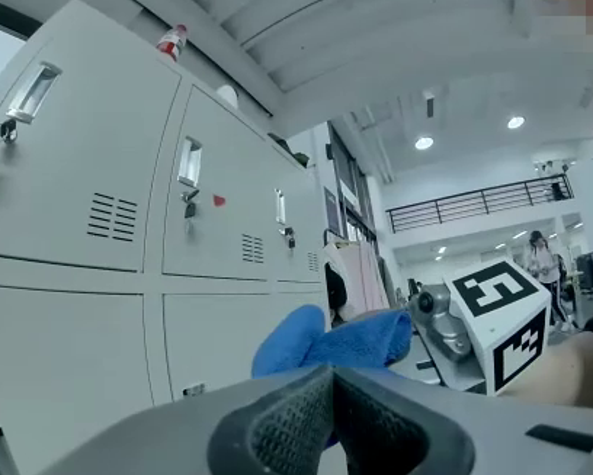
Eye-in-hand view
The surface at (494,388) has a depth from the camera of 86 mm.
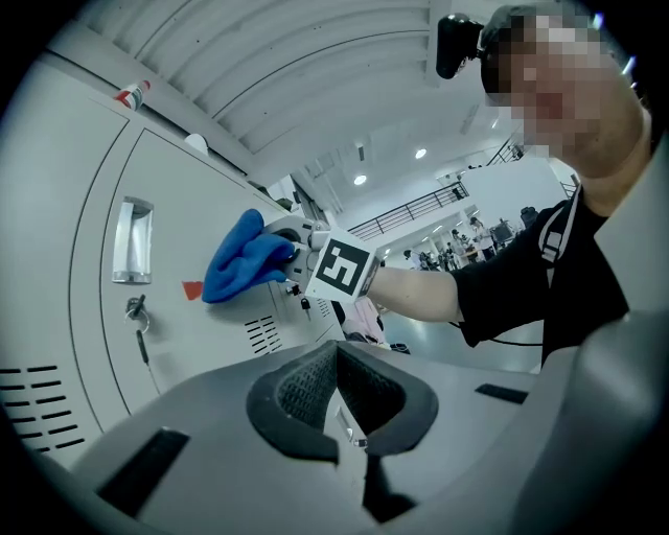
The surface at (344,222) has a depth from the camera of 6154 mm.
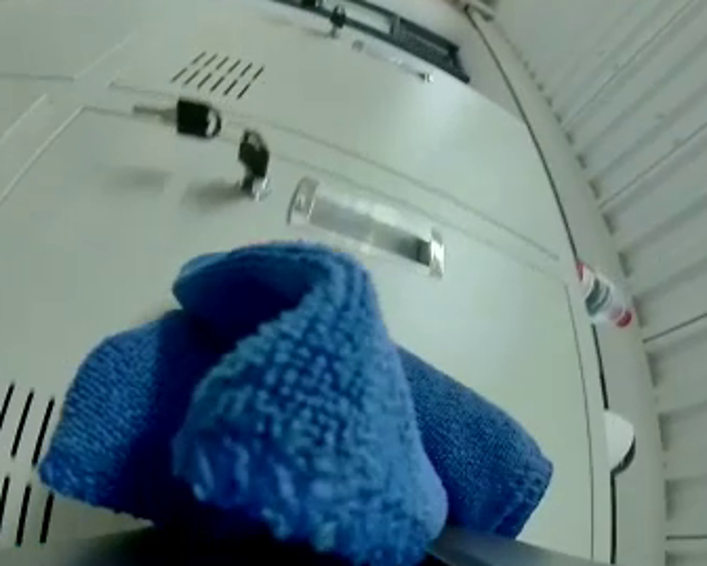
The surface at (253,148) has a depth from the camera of 165 mm.
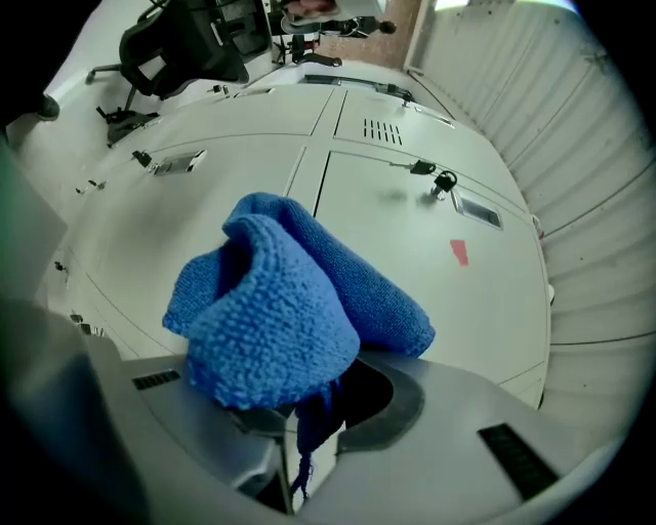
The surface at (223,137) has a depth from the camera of 183 mm.
